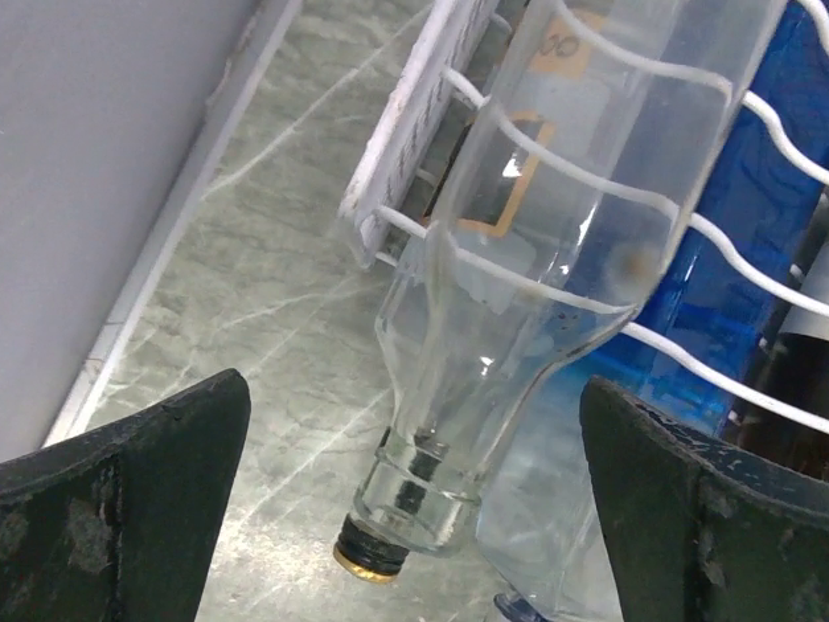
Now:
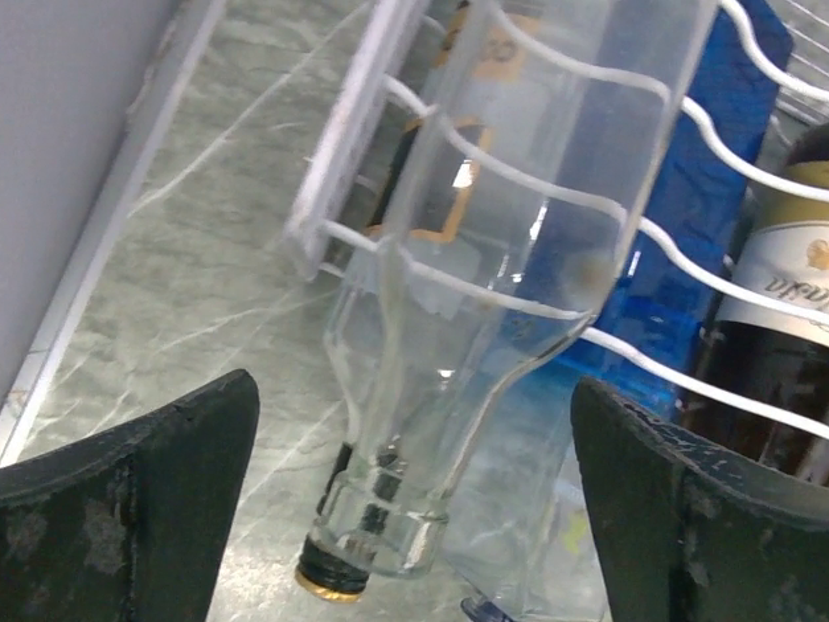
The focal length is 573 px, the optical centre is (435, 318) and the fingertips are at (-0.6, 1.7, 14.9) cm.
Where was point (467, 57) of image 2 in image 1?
[525, 50]
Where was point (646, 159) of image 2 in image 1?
[703, 155]
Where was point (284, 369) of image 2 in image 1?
[336, 354]
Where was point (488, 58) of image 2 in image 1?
[548, 53]
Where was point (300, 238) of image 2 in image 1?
[352, 219]
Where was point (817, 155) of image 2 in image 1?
out of view
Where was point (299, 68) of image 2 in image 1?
[368, 63]
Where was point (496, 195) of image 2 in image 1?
[553, 191]
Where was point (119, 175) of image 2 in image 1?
[195, 161]
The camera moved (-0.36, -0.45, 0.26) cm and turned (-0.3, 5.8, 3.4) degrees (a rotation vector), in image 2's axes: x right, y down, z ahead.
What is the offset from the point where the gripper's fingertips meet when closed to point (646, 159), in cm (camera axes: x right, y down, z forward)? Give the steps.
In image 1: (703, 155)
Lens distortion: small, but the point shifts too little to triangulate reliably
Estimated depth ≈ 17.6 cm
Right of the camera = (x - centre x) · depth / focal length = (646 - 435) · 17.6 / 573 = 6.5 cm
Down from the camera = (y - centre y) · depth / focal length = (159 - 318) · 17.6 / 573 = -4.9 cm
From the fingertips = (right, down, depth) - fingertips = (6.5, -4.9, 17.6) - (-0.6, 1.7, 14.9) = (7.1, -6.6, 2.7) cm
Between the fingers? no
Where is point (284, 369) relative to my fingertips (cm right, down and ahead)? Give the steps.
In image 1: (336, 354)
Lens distortion: small
Corrected for the turn = (336, 354) rotated by (0.3, -5.8, -3.4) degrees = (277, 359)
Shift in y = 359 - 369 = -10 px
Pixels from centre = 359 - 318 = 41 px
Depth = (focal length · move down - pixels from centre · move ahead) / shift = (573 · (-0.45) - 41 · 0.26) / (-10) = (-257.85 - 10.66) / (-10) = -268.51 / (-10) = 26.9 cm
Right of the camera = (x - centre x) · depth / focal length = (284 - 435) · 26.9 / 573 = -7.1 cm
Down from the camera = (y - centre y) · depth / focal length = (369 - 318) · 26.9 / 573 = 2.4 cm
From the fingertips = (right, down, depth) - fingertips = (-7.1, 2.4, 26.9) - (-0.6, 1.7, 14.9) = (-6.5, 0.7, 12.0) cm
Between the fingers? no
